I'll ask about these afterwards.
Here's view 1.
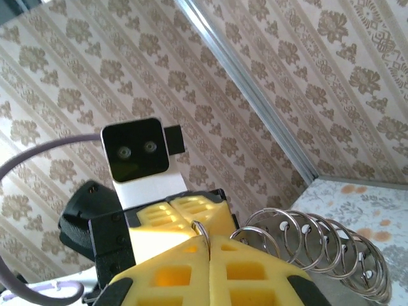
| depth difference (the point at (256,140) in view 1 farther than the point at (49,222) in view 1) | 20.9 centimeters |
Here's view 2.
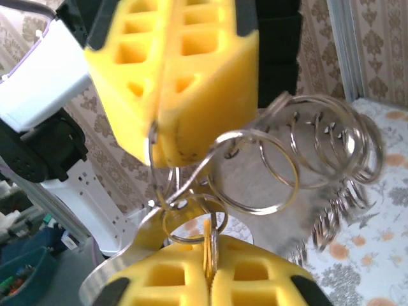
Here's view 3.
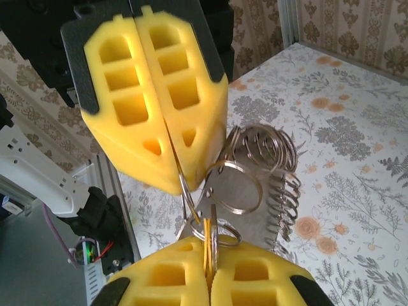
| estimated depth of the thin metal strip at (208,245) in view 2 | 7.4 centimeters |
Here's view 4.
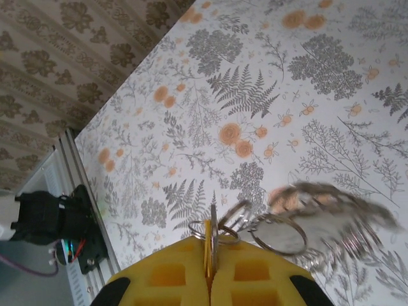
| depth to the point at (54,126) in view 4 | 70.2 centimeters |
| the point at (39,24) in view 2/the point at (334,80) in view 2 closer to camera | The point at (39,24) in view 2 |
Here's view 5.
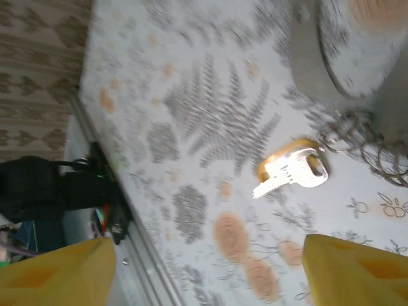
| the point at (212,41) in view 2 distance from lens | 7.1 centimeters |
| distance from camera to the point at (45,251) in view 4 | 59.0 centimeters |
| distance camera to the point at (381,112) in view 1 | 55.8 centimeters |
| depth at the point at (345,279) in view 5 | 6.9 centimeters |
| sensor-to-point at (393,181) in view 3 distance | 44.1 centimeters |
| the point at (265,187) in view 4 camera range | 37.5 centimeters |
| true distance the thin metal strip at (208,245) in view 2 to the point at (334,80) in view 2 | 88.6 centimeters |
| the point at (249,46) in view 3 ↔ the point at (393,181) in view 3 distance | 59.6 centimeters |
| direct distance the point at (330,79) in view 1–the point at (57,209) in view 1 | 78.8 centimeters |
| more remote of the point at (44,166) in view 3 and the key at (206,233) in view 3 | The point at (44,166) in view 3 |
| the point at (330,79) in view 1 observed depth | 60.0 centimeters |
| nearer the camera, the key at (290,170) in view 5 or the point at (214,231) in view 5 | The key at (290,170) in view 5 |
